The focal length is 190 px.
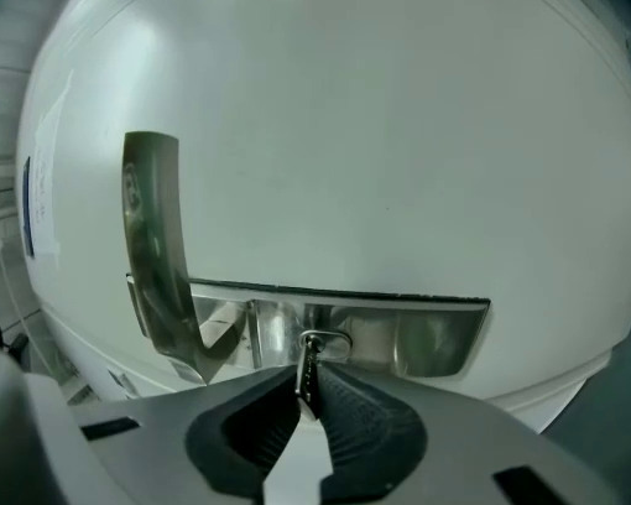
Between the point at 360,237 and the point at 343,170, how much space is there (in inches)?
1.76

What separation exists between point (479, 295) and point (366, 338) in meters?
0.099

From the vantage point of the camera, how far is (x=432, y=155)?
4.26 inches

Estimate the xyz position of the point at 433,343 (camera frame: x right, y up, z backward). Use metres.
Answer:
(0.095, -0.070, -0.124)

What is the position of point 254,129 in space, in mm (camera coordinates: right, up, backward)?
(-41, 86, -115)

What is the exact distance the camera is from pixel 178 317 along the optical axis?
0.094m

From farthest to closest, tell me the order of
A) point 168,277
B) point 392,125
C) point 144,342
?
point 144,342
point 392,125
point 168,277

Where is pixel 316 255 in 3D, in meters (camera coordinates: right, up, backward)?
(0.000, -0.002, -0.129)

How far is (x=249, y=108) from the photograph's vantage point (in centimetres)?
11.2

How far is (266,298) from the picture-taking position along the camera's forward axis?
4.99 inches

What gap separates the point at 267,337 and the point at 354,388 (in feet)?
0.273

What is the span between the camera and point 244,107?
0.368ft

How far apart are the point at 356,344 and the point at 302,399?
0.059 m

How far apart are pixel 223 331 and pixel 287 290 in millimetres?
59

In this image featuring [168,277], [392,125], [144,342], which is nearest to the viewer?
[168,277]

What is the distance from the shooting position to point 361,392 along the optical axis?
6.5cm

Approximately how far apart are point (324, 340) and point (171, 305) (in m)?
0.108

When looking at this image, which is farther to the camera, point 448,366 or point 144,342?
point 144,342

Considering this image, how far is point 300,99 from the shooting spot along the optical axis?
10.9 centimetres

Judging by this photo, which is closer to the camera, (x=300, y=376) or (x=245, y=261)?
(x=300, y=376)

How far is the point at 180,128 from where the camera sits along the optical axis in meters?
0.118

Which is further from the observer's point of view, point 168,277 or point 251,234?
point 251,234

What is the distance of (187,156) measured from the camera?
12.2 cm
